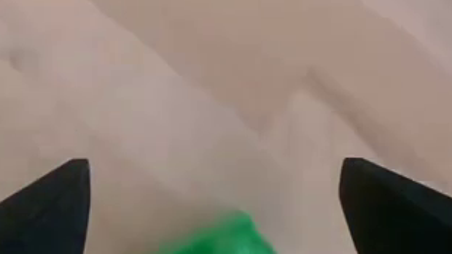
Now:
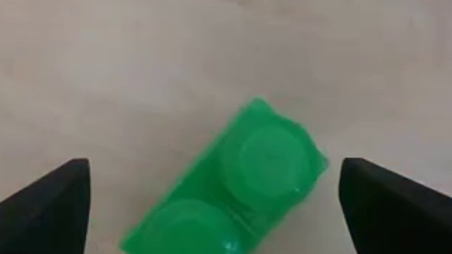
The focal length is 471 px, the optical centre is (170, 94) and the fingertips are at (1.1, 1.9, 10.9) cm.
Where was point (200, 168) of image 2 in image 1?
[194, 250]
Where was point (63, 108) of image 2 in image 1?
[92, 153]
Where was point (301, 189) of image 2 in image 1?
out of view
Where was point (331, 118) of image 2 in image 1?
[297, 248]
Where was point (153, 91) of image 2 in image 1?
[168, 168]
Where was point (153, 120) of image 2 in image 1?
[164, 197]
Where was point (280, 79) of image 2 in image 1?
[266, 200]
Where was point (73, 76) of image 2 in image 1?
[114, 134]
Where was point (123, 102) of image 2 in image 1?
[145, 171]
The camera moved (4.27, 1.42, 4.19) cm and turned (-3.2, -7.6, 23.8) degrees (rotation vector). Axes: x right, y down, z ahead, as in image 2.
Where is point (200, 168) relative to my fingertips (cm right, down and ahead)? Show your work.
Same point in image 1: (194, 250)
Lens distortion: small
Corrected for the turn = (194, 250) rotated by (3.2, 7.6, -23.8) degrees = (311, 190)
Disparity in x = 311 - 200 = 111 px
Pixels from centre = 311 - 170 = 141 px
Depth = (focal length · move right - pixels from centre · move ahead) / disparity = (471 · 4.27 - 141 · 4.19) / 111 = (2011.17 - 590.79) / 111 = 1420.38 / 111 = 12.8 cm
Right of the camera = (x - centre x) · depth / focal length = (200 - 170) · 12.8 / 471 = 0.8 cm
Down from the camera = (y - centre y) · depth / focal length = (168 - 94) · 12.8 / 471 = 2.0 cm
From the fingertips = (right, down, depth) - fingertips = (0.8, 2.0, 12.8) - (1.1, 1.9, 10.9) = (-0.3, 0.1, 1.9) cm
Between the fingers? no
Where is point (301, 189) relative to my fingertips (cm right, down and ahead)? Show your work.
Same point in image 1: out of view, so can't triangulate
Depth ≈ 12.0 cm
Right of the camera = (x - centre x) · depth / focal length = (301 - 170) · 12.0 / 471 = 3.3 cm
Down from the camera = (y - centre y) · depth / focal length = (189 - 94) · 12.0 / 471 = 2.4 cm
From the fingertips = (right, down, depth) - fingertips = (3.3, 2.4, 12.0) - (1.1, 1.9, 10.9) = (2.2, 0.5, 1.1) cm
Between the fingers? maybe
